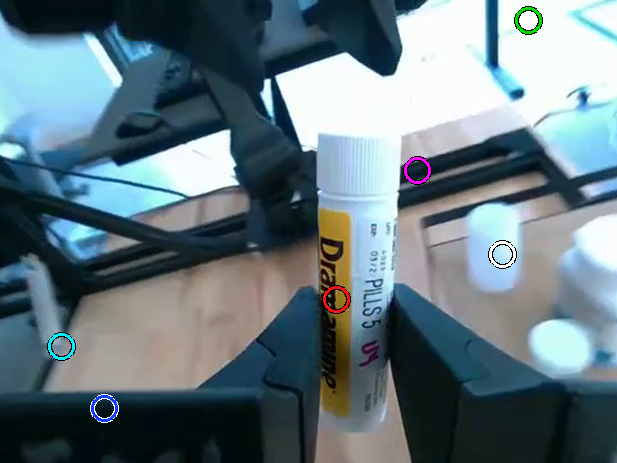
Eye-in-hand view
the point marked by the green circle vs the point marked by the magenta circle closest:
the point marked by the magenta circle
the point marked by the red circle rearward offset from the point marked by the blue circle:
5.9 cm
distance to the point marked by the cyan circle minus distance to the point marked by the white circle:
33.9 cm
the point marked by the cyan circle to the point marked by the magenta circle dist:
58.9 cm
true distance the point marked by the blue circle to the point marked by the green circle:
333.9 cm
